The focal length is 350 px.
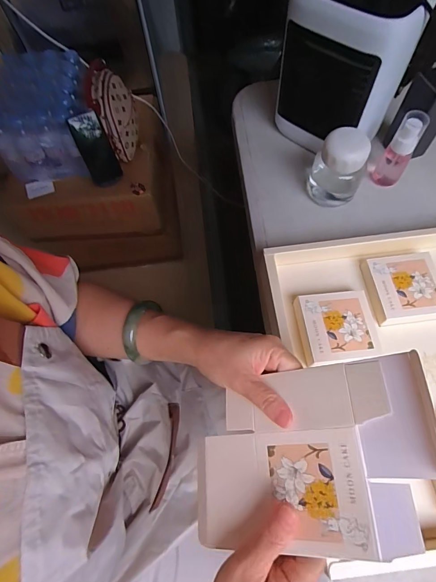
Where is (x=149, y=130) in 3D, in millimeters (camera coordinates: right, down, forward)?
(-229, -534, 1171)

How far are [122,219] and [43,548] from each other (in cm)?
92.3

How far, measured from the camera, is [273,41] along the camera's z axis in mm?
1354

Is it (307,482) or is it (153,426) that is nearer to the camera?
(307,482)

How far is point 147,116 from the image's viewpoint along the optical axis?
113.2 centimetres

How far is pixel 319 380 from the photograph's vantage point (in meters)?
0.292

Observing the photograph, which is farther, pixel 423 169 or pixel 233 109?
pixel 233 109

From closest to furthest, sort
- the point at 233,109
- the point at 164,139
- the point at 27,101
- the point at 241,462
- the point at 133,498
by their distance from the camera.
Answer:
the point at 241,462, the point at 133,498, the point at 233,109, the point at 27,101, the point at 164,139

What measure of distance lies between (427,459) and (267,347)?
138 mm

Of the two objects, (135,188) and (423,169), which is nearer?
(423,169)

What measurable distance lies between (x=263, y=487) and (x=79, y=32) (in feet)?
4.011

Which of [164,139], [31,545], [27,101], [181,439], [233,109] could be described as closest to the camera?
[31,545]

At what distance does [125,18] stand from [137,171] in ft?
1.326

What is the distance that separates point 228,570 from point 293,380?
0.146 meters

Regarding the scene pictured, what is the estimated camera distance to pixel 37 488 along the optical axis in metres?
0.246

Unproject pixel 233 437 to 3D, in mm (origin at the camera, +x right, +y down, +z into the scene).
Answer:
(14, 130, 310)

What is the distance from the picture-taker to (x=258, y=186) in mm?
577

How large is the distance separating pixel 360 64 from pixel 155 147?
2.939ft

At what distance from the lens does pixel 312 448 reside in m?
0.276

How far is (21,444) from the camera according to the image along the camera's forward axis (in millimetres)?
243

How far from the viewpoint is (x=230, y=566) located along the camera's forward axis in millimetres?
255

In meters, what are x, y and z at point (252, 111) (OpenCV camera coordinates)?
(0.065, -0.333, 0.652)

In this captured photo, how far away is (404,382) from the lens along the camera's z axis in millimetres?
254
